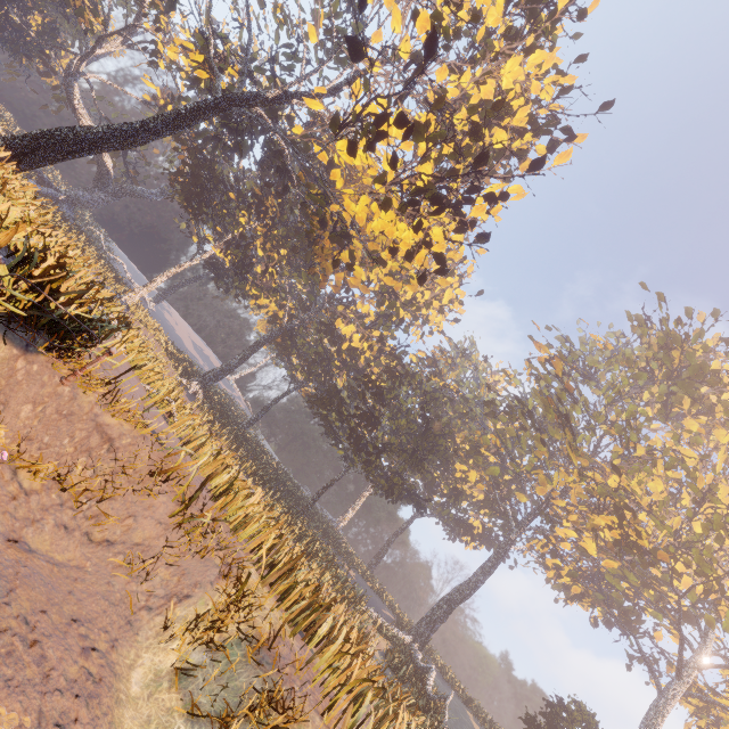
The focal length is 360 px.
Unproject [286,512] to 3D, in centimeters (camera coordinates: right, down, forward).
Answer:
(-572, 1081, 2672)

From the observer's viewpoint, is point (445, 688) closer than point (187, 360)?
Yes

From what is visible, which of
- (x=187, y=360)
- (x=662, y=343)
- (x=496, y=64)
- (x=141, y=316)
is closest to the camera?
(x=496, y=64)

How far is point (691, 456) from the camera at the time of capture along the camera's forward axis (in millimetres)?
26594

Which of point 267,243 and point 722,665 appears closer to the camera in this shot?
point 722,665

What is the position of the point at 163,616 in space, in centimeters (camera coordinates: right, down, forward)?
(-339, 425, 614)

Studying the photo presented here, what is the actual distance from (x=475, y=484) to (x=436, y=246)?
1276 inches

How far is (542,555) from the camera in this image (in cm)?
3294

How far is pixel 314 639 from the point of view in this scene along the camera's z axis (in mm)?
9016

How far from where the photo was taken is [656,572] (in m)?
27.1

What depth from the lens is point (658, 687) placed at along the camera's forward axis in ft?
78.0

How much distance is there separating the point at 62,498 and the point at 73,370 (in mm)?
2200

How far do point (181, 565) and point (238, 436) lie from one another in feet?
101

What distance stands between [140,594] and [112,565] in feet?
2.24

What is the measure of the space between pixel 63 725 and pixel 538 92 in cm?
2658

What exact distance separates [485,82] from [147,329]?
3796 cm

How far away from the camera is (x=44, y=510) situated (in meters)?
5.72

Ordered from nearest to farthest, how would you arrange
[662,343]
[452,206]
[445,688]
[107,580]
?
[107,580]
[452,206]
[445,688]
[662,343]

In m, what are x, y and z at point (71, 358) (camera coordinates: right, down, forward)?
(-5.27, -0.11, 6.55)

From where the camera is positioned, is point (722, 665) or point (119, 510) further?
point (722, 665)

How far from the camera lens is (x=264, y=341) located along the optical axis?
135ft

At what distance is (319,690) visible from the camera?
708 cm

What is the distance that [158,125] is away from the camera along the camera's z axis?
1584cm
